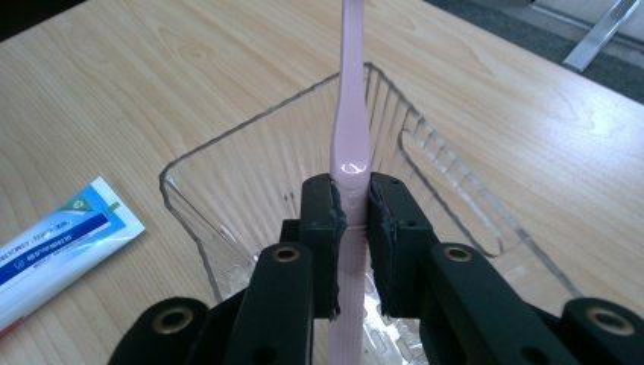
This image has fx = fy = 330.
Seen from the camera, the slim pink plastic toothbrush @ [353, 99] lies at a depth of 10.3 centimetres.
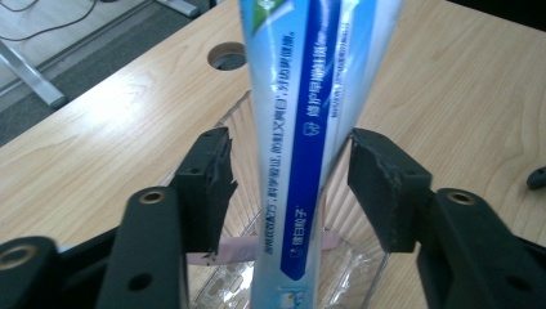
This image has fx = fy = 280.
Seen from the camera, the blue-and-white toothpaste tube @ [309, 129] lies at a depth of 8.3 centimetres.
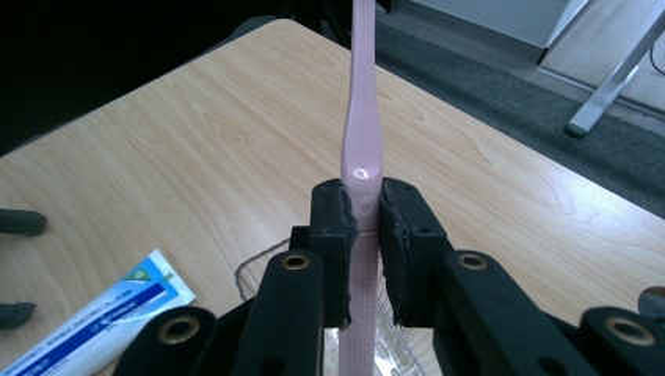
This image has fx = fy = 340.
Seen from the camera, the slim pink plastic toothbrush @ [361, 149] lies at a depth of 9.8 centimetres.
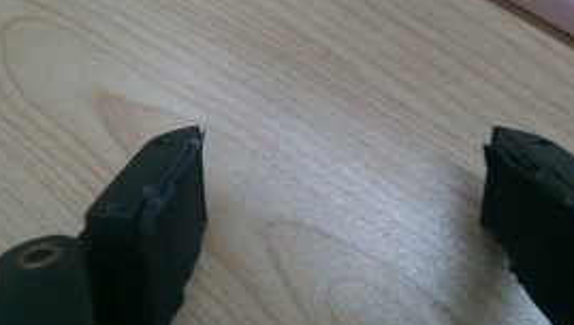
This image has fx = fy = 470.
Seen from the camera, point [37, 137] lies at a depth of 12.2 centimetres.
